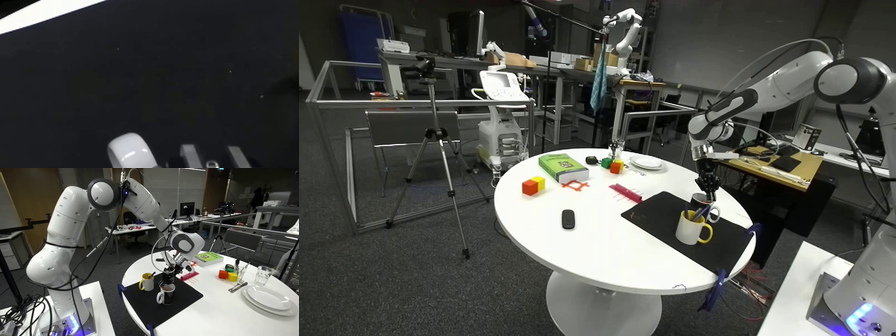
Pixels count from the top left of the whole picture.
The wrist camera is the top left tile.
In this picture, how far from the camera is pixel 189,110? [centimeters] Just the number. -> 29.5
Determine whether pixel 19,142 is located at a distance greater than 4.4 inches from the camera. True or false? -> True.
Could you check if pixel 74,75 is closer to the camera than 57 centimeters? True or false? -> True.
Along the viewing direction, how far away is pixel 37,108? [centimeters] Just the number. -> 28.5
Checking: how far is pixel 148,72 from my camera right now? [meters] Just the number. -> 0.305
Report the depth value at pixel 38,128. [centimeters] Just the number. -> 28.0
